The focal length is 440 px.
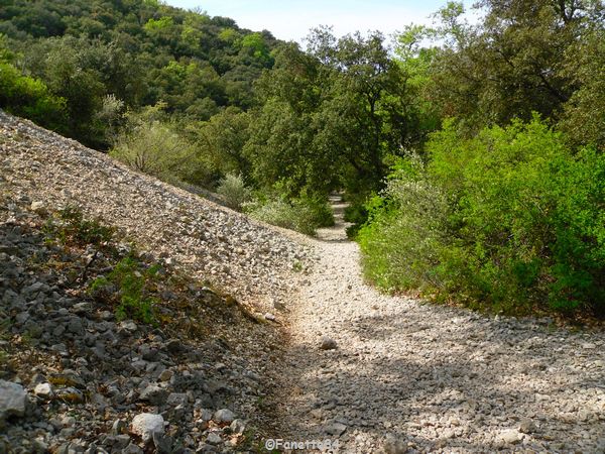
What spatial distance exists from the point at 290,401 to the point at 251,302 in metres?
3.10

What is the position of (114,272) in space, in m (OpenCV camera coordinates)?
(-2.10, 0.51, 4.98)

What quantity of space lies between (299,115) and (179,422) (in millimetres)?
19328

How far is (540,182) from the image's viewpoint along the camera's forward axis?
6.49m

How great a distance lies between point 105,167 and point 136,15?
61.2m

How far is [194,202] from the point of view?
12.9m

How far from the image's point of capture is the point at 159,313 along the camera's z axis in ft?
17.0

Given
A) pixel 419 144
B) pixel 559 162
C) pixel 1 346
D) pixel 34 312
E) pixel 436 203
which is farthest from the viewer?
pixel 419 144

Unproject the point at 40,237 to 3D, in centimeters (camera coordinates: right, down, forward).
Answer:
(-310, 13, 528)

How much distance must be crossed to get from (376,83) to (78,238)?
54.7 feet

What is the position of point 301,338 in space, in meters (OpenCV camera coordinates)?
(-0.01, 1.72, 6.87)

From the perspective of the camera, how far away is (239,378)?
4875 millimetres

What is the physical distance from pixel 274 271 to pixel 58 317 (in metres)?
6.50

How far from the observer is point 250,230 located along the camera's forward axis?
12812mm

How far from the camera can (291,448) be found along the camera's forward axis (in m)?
3.91

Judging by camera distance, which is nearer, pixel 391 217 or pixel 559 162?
pixel 559 162

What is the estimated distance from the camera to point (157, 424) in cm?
328

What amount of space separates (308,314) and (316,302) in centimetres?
72

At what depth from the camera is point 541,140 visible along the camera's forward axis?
8555 millimetres

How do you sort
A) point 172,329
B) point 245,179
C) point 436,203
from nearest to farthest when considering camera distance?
point 172,329 → point 436,203 → point 245,179

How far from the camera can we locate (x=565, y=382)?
4621mm

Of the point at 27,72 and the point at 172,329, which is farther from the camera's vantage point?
the point at 27,72

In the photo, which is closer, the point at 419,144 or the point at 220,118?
the point at 419,144
